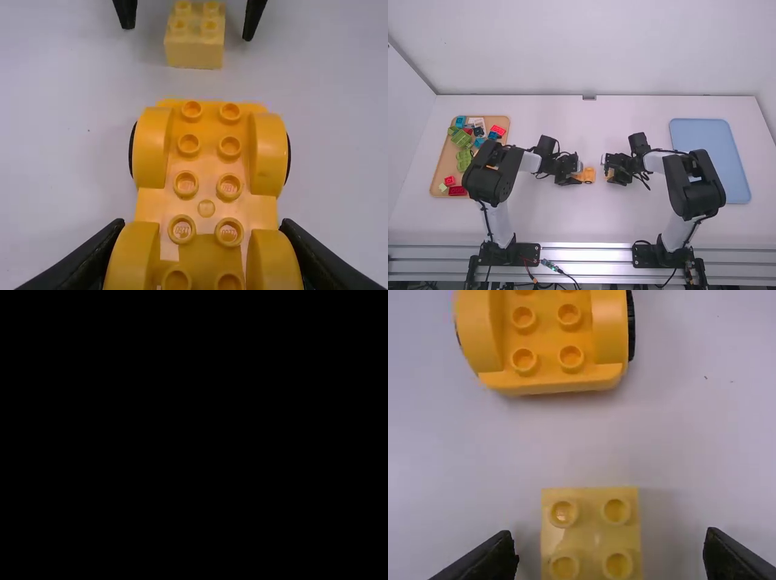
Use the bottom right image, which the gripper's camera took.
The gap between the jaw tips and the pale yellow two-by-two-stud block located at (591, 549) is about 0.012 m.
